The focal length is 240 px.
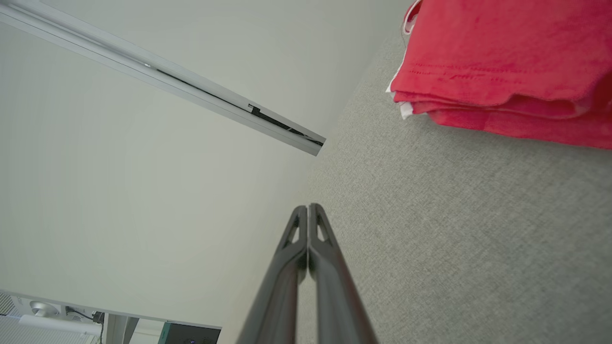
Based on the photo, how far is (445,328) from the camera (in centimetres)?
13.1

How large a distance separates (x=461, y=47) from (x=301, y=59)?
22.65 inches

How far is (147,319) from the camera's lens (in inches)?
36.70

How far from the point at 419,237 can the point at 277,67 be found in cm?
60.9

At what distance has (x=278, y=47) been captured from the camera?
0.607m

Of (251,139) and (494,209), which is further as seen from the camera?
(251,139)

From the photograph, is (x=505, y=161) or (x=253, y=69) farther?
(x=253, y=69)

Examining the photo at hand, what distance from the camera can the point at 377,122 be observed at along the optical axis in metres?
0.271

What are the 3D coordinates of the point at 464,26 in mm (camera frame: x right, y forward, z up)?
(89, 128, 91)

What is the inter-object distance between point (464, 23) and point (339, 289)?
15.9 cm

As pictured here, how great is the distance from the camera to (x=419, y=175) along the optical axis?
0.607ft

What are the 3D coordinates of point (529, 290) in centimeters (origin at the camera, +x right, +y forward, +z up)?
(10.5, 10.6, -4.7)

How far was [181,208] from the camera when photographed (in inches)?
30.12

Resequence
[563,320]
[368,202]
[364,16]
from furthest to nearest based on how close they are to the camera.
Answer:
[364,16] → [368,202] → [563,320]

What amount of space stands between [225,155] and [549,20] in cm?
71.8

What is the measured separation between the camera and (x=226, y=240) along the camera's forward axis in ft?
2.775

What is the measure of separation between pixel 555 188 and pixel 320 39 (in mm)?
640

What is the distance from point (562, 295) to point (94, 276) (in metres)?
1.140

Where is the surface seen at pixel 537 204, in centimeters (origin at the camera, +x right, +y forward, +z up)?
(11.7, 11.4, -0.7)

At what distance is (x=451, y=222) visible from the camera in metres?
0.149

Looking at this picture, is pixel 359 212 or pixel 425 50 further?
pixel 359 212

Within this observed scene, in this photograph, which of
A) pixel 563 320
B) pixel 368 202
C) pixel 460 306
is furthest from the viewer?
pixel 368 202

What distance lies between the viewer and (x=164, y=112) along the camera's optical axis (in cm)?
62.6
